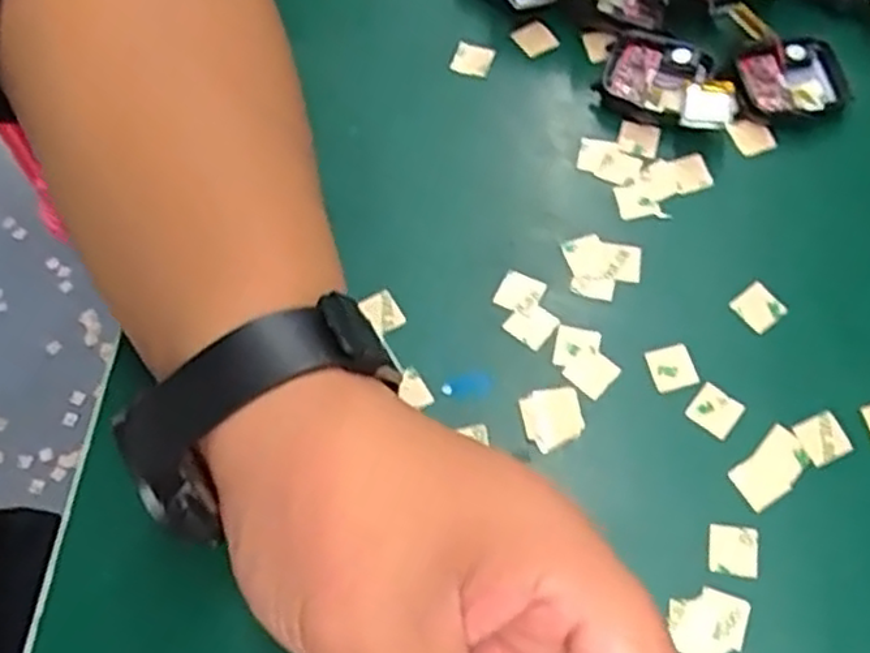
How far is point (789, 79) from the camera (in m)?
0.333
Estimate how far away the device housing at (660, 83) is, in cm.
33.5
